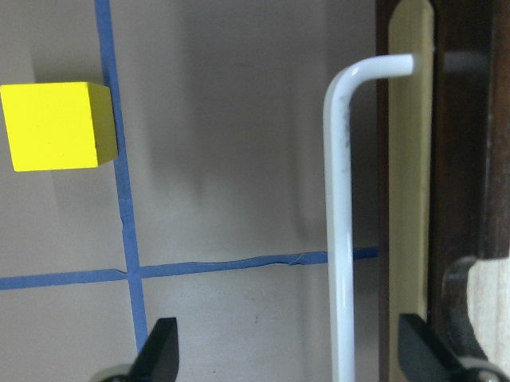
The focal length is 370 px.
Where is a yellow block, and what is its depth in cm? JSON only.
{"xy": [60, 126], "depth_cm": 22.0}
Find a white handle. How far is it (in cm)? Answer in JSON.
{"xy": [381, 67], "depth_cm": 13.4}
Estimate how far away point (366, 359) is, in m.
0.338
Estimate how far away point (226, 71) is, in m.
0.273
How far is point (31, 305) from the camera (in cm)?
28.9
